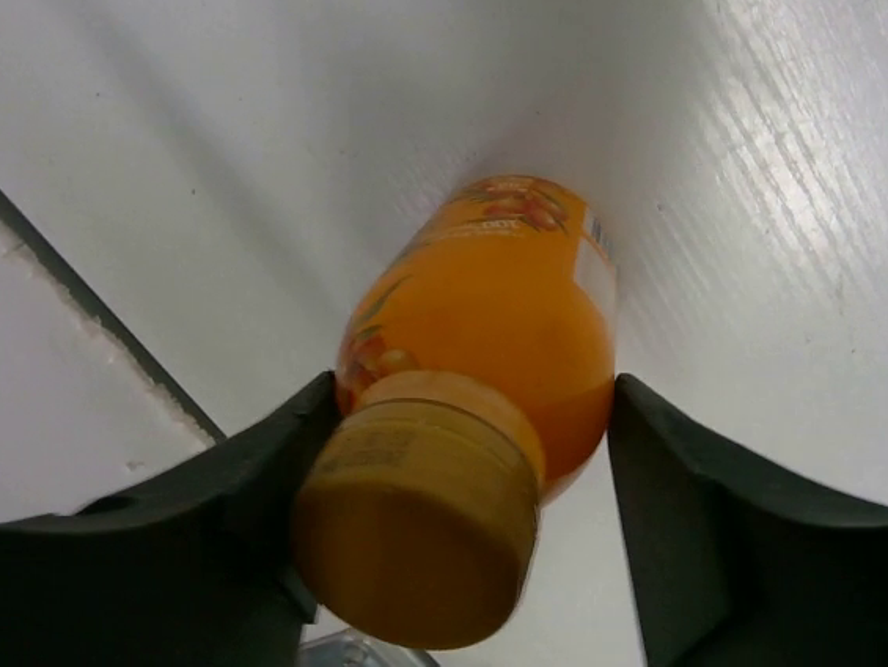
The estimated width of the orange bottle is 5.2 centimetres.
From the lens, the orange bottle is about 11.0 centimetres away.
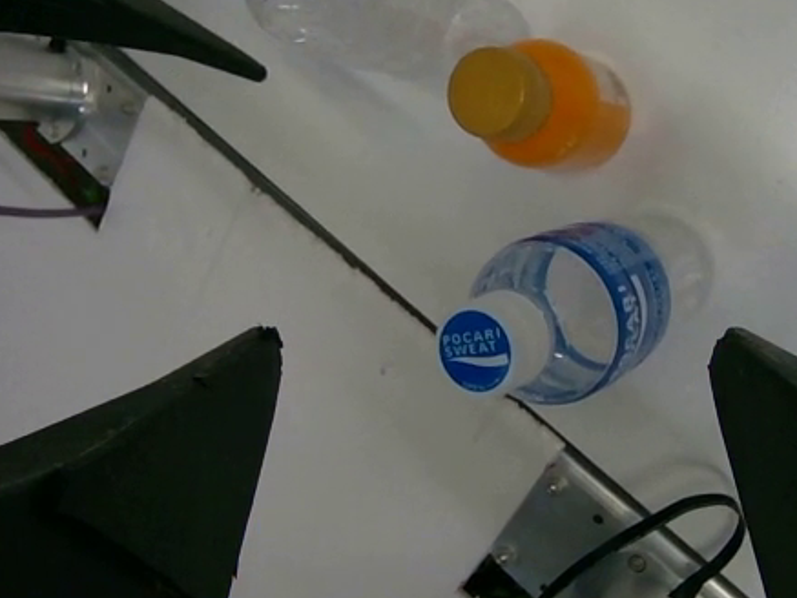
From the lens, the blue-labelled bottle at 573,305 is about 23.9 centimetres away.
